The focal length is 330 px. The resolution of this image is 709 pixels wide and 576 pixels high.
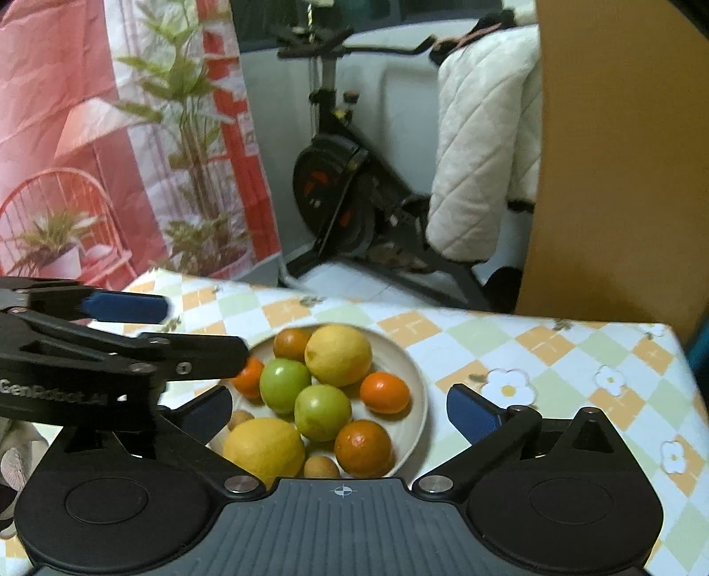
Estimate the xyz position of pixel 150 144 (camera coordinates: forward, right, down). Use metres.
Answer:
(0.733, -0.536, -0.464)

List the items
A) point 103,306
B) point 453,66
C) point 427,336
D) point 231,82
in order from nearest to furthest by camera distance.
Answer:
point 103,306 < point 427,336 < point 453,66 < point 231,82

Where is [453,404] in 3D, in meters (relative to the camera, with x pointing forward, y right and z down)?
(0.123, 0.045, 0.038)

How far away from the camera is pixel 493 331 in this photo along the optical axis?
0.34 metres

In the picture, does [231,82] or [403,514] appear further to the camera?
[231,82]

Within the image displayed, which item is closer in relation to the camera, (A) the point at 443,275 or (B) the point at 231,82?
(B) the point at 231,82

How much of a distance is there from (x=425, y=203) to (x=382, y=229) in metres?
0.31

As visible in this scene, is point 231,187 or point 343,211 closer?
point 231,187

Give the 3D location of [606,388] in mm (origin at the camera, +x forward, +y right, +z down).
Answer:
(247, 269, 80)

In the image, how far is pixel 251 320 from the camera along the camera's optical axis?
16.38 inches

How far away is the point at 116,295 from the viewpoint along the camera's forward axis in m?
0.15

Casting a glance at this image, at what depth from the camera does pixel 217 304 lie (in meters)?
0.46

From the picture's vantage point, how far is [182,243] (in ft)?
3.07

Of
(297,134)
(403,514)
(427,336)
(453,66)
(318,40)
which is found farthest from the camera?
(297,134)

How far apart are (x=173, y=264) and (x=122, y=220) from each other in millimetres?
225

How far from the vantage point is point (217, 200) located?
0.95 m

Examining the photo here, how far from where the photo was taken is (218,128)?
0.85 m

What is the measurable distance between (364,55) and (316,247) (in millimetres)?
871

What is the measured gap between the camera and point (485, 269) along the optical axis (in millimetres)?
1139

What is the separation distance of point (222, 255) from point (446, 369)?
92.0 cm

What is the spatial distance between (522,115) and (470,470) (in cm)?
63.6

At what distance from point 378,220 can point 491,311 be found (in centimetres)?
50.6

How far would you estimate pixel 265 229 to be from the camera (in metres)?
1.12
